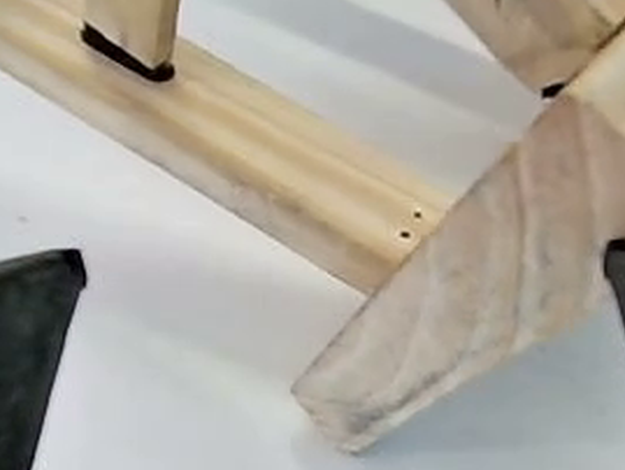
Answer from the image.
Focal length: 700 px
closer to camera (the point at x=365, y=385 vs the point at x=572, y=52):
The point at x=572, y=52
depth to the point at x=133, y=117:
0.186 m
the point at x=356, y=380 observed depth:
0.168 m
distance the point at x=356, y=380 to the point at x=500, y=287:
0.058 m
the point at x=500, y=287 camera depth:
0.121 m
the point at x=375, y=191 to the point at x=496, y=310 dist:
0.058 m
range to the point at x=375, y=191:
0.179 m
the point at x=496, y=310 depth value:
0.130 m
